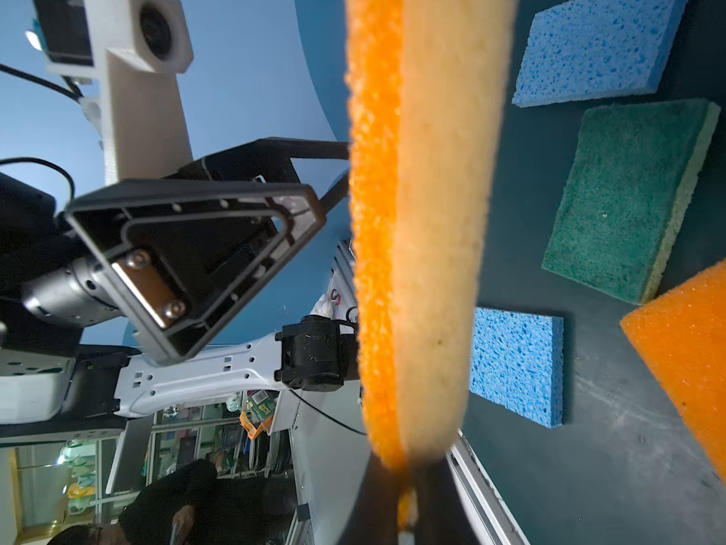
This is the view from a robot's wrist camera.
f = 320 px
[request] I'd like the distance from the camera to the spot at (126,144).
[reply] 0.15 m
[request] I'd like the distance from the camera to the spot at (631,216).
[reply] 0.18 m
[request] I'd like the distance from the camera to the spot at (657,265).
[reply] 0.17 m
